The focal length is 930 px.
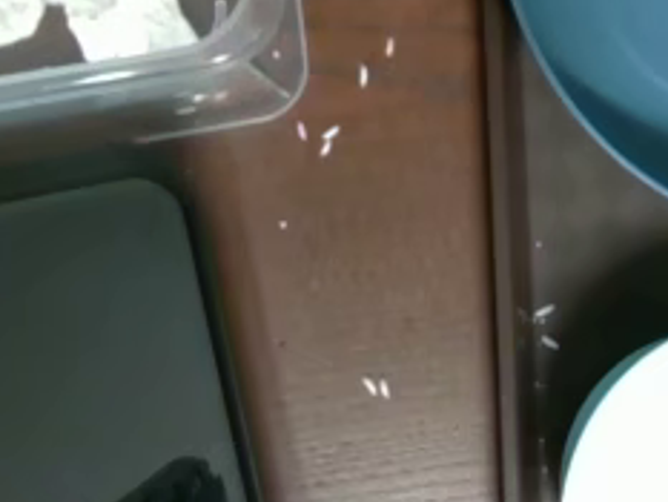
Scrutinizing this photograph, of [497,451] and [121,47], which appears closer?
[121,47]

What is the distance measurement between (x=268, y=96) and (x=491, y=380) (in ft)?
0.393

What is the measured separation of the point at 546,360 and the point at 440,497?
58 millimetres

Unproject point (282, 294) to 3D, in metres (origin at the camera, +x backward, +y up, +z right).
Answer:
(-0.312, -0.014, -0.016)

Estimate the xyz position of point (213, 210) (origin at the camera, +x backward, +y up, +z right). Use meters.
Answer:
(-0.310, 0.013, -0.038)

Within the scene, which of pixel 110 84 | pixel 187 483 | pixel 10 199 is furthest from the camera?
pixel 10 199

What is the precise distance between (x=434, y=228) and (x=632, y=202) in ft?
0.226

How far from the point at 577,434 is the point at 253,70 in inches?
6.02

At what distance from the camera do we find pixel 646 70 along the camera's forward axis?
1.004 ft

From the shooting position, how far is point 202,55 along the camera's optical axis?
20.8 cm

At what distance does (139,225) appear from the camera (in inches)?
12.11

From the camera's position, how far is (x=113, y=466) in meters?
0.311

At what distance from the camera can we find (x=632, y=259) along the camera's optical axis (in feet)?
1.019

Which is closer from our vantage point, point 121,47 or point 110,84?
point 110,84

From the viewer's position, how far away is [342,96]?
310 millimetres

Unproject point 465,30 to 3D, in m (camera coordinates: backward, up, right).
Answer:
(-0.309, 0.075, 0.045)

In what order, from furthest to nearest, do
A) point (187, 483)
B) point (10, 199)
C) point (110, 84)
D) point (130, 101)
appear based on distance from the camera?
point (10, 199) > point (130, 101) > point (110, 84) > point (187, 483)

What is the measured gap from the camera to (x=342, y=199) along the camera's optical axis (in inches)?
12.24

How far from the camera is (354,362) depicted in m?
0.313

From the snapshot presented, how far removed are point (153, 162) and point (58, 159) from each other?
0.029 meters

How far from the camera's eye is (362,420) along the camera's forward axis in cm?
31.4

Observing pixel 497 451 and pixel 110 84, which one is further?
pixel 497 451

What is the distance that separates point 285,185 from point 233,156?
0.019 metres
